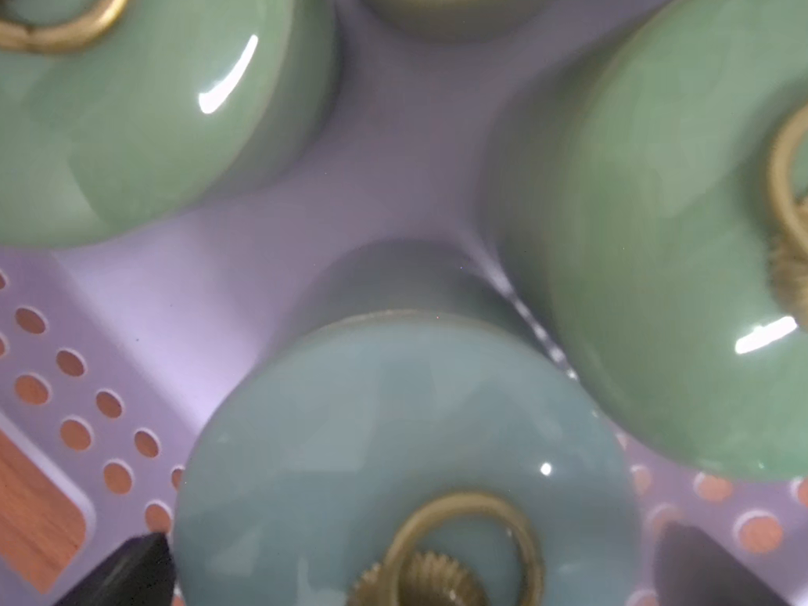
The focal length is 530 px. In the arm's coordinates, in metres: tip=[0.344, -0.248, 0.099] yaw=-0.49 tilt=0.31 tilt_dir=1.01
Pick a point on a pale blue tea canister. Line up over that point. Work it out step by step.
Pale blue tea canister: at (404, 443)
Where the gripper would land: (419, 547)
Gap right in the image: about -0.002 m
Gap up in the image: about 0.024 m
Image right, in the arm's axes = (cos(yaw), sin(yaw)) = (cos(-0.49), sin(-0.49)) = (0.882, -0.471)
Image up, in the arm's axes = (-sin(yaw), cos(yaw)) = (0.471, 0.882)
Move = gap right * image right + gap up * image up = -0.002 * (0.882, -0.471) + 0.024 * (0.471, 0.882) = (0.010, 0.022) m
New position = tip + move = (0.344, -0.248) + (0.010, 0.022) = (0.354, -0.226) m
Distance to move = sqrt(0.010^2 + 0.022^2) = 0.024 m
Lined up before moving (within 0.02 m)? 0.024 >= 0.02, so no
